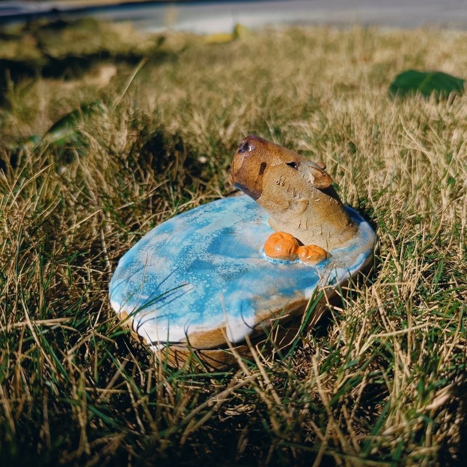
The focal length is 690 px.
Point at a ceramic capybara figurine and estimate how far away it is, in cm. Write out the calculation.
Location: (292, 199)
Opposite edges: (243, 141), (333, 247)
Span in the image = √((333 - 243)² + (247 - 141)²) = 139 px
Actual span ≈ 5.2 cm
Distance = focal length · actual span / span in the image = 690 · 5.2 / 139 = 25.8 cm
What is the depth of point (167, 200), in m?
0.35
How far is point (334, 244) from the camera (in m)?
0.26
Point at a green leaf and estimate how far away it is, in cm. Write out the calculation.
Location: (425, 84)
Opposite edges: (390, 84), (463, 84)
Span in the image = 463 - 390 = 73 px
Actual span ≈ 4.7 cm
Distance = focal length · actual span / span in the image = 690 · 4.7 / 73 = 44.4 cm
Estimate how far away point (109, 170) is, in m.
0.34
